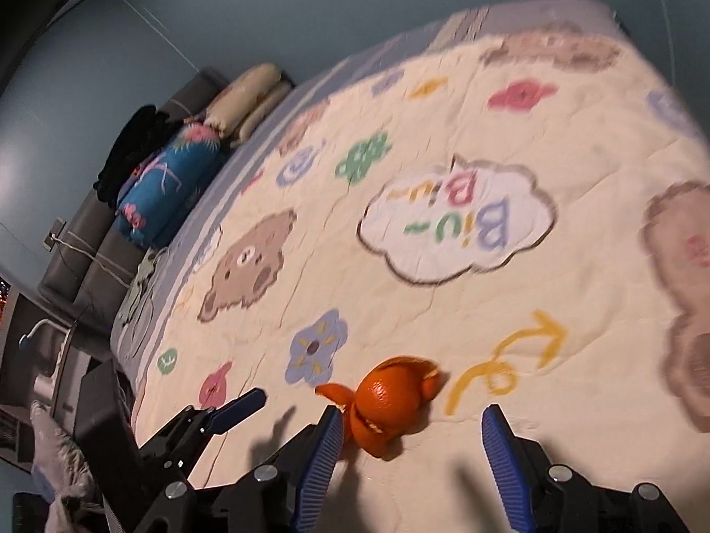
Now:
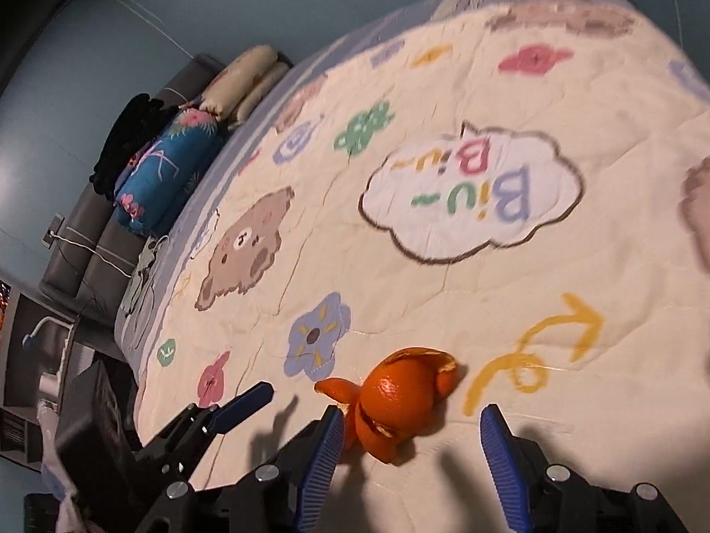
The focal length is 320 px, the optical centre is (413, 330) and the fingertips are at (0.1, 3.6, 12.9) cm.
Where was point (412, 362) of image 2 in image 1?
[402, 368]
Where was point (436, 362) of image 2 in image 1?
[422, 370]
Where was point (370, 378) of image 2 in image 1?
[364, 382]
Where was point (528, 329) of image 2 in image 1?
[502, 341]
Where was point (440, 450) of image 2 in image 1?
[425, 446]
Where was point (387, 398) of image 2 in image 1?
[379, 399]
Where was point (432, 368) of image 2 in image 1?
[419, 375]
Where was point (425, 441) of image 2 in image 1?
[411, 438]
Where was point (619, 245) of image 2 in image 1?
[584, 267]
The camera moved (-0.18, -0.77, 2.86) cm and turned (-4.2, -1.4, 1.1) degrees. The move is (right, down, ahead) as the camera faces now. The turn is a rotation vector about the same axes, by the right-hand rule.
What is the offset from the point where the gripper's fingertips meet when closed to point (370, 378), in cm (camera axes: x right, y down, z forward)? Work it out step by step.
Same point in image 1: (364, 382)
Lens distortion: small
With the camera's turn undone = (364, 382) rotated by (4.2, 1.4, -1.1) degrees = (373, 359)
Disparity in y = 359 - 378 = -19 px
Pixels from centre = 359 - 330 = 29 px
Depth = (focal length × move down - pixels from centre × move ahead) / disparity = (320 × (-0.77) - 29 × 2.86) / (-19) = (-246.4 - 82.94) / (-19) = -329.34 / (-19) = 17.3 cm
Right of the camera = (x - centre x) × depth / focal length = (370 - 413) × 17.3 / 320 = -2.3 cm
Down from the camera = (y - centre y) × depth / focal length = (378 - 330) × 17.3 / 320 = 2.6 cm
Offset = (right, down, depth) - fingertips = (-2.3, 2.6, 17.3) - (0.1, 3.6, 12.9) = (-2.4, -1.0, 4.4) cm
Is that point where the fingertips would close? no
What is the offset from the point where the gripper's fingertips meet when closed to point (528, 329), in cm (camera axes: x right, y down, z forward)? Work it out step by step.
Same point in image 1: (502, 341)
Lens distortion: too large to triangulate
Depth by eye ≈ 16.3 cm
Right of the camera ≈ 6.2 cm
Down from the camera ≈ -0.1 cm
Offset = (right, down, depth) - fingertips = (6.2, -0.1, 16.3) - (0.1, 3.6, 12.9) = (6.1, -3.7, 3.4) cm
Is that point where the fingertips would close? no
